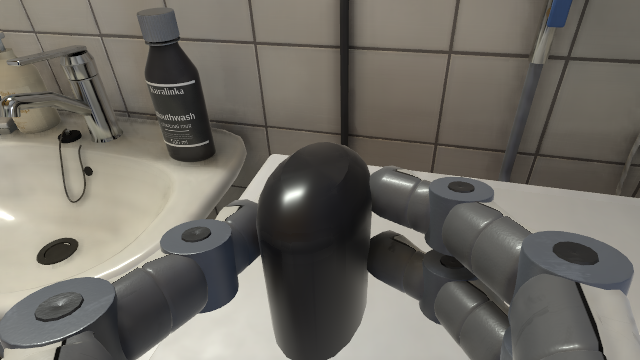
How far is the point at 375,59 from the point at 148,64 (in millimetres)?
329

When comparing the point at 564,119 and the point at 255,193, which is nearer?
the point at 255,193

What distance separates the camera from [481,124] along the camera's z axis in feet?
1.980

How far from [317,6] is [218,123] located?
29.4cm

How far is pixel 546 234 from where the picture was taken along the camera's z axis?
0.079m

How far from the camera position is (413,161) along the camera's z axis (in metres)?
0.674

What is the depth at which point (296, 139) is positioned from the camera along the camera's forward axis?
715mm

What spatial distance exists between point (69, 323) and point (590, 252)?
9.7 cm

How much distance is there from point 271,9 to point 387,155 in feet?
0.983

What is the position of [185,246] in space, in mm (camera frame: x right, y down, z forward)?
(-34, 17, 99)

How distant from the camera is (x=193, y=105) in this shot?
0.585m

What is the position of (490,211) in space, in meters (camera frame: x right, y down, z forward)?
(0.039, 0.007, 0.089)

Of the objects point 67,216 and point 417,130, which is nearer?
point 417,130

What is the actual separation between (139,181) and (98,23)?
289mm

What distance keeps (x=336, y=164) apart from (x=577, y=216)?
36.7 centimetres

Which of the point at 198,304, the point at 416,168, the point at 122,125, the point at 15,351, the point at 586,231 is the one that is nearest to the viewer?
the point at 15,351

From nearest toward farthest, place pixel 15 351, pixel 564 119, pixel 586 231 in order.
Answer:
pixel 15 351 < pixel 586 231 < pixel 564 119

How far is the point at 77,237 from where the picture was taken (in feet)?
2.259

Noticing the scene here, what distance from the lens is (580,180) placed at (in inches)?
24.07

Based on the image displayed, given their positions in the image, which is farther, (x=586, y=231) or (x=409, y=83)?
(x=409, y=83)

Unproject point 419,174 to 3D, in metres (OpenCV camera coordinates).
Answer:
(0.114, -0.006, 0.452)

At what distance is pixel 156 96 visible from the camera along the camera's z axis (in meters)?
0.578

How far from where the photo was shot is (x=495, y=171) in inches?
25.28
